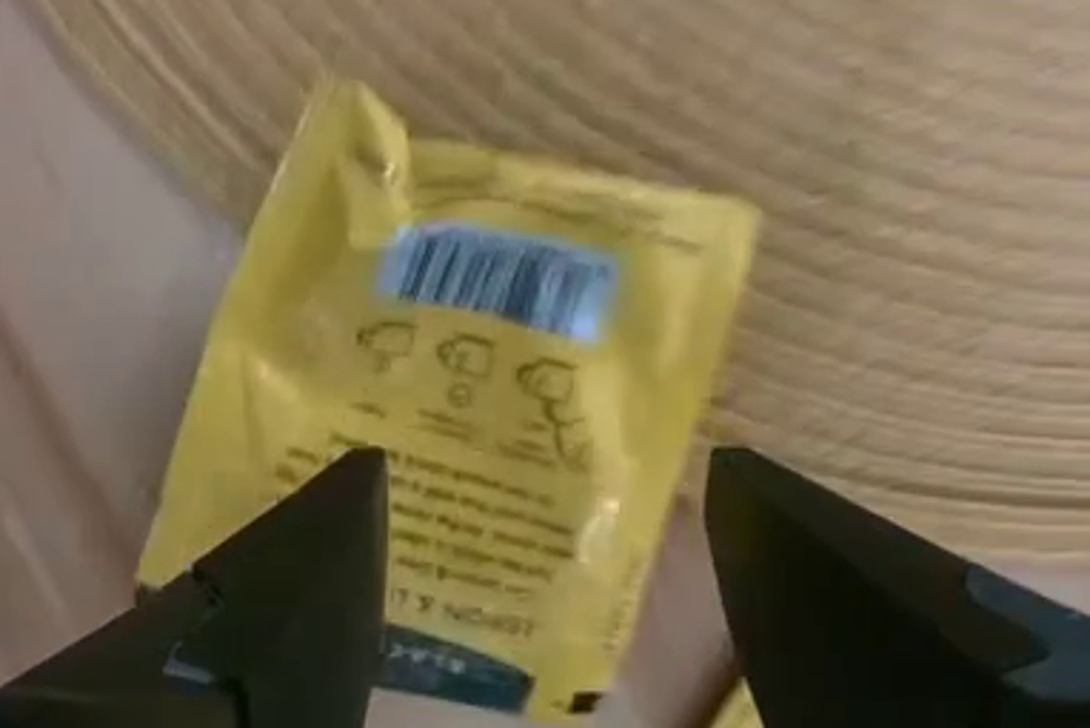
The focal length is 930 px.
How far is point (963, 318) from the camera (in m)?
0.128
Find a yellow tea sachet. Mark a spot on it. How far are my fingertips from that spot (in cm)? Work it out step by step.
Where the fingertips would meet: pixel (566, 498), depth ≈ 10.9 cm
Yellow tea sachet: pixel (469, 403), depth ≈ 11.9 cm
Forward = object depth − fingertip depth = 11.9 − 10.9 = 1.0 cm
Right of the fingertips ≈ -1.1 cm
Down from the fingertips ≈ -1.0 cm
Straight-line distance = √(forward² + right² + down²) = √(1.0² + (-1.1)² + (-1.0)²) = 1.8 cm
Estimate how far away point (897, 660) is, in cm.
6.8
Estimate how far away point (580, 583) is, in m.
0.123
